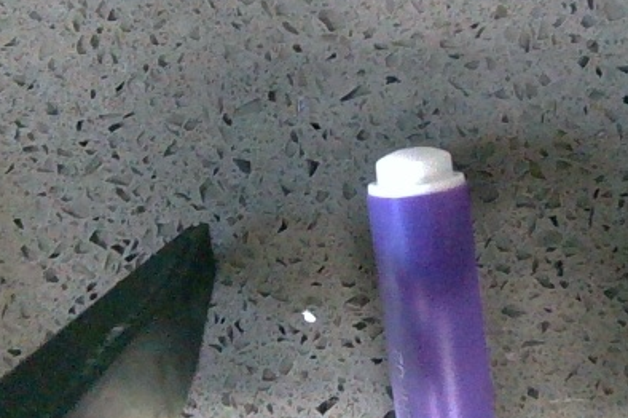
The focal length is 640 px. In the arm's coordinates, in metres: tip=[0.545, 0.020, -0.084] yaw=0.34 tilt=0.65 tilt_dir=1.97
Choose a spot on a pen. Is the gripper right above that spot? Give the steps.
Pen: pixel (431, 327)
Going straight down, the gripper lands at: (434, 253)
Error right in the image ≈ -0.001 m
Error up in the image ≈ -0.010 m
Image right, in the arm's axes = (cos(yaw), sin(yaw)) = (cos(0.34), sin(0.34)) = (0.943, 0.333)
Image up, in the arm's axes = (-sin(yaw), cos(yaw)) = (-0.333, 0.943)
Move = error right × image right + error up × image up = -0.001 × (0.943, 0.333) + (-0.010) × (-0.333, 0.943) = (0.002, -0.010) m
New position = tip + move = (0.545, 0.020) + (0.002, -0.010) = (0.547, 0.010) m
Distance to move = √(0.002² + (-0.010)²) = 0.010 m
Lined up (within 0.02 m)? 0.010 < 0.02, so yes
